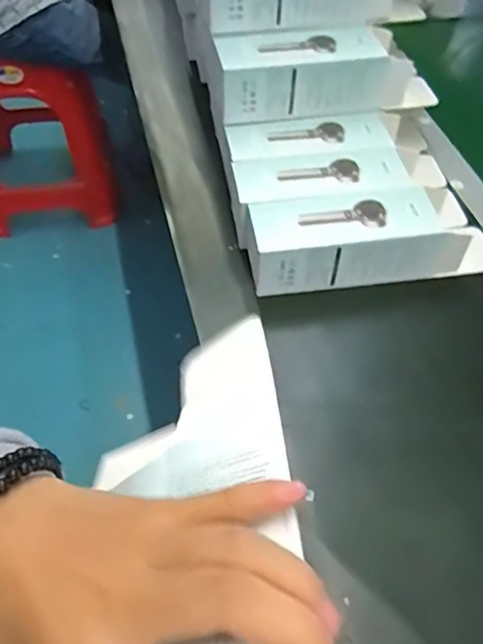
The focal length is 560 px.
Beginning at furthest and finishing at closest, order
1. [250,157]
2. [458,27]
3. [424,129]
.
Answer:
1. [458,27]
2. [424,129]
3. [250,157]

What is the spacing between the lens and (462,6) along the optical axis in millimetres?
848

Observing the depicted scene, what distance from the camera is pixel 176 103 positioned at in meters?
0.687

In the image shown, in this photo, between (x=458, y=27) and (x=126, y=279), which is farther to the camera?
(x=126, y=279)

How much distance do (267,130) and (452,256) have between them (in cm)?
21.5

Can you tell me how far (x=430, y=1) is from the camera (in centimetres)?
84.9

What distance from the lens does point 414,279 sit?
50.9 centimetres

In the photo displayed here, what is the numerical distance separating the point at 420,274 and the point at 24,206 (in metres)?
1.262

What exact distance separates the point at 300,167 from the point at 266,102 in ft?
0.263

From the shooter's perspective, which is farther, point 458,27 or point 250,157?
point 458,27

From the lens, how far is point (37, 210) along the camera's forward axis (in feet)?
4.955

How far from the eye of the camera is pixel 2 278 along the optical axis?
1510 millimetres

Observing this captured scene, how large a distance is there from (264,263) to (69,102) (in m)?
1.109

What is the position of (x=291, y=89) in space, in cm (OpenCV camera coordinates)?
(4.9, -22.6, 53.5)

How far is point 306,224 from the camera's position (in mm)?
471

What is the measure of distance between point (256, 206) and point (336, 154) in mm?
106

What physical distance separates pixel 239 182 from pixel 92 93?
1015 millimetres

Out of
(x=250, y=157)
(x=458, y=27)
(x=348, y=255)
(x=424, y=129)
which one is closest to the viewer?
(x=348, y=255)

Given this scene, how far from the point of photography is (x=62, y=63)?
1.231 metres

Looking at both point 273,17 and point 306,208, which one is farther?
point 273,17

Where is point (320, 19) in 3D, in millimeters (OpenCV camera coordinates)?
(79, -303, 551)

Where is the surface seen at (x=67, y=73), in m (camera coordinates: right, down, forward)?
(-0.403, -0.577, 1.286)

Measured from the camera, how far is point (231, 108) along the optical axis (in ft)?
1.756
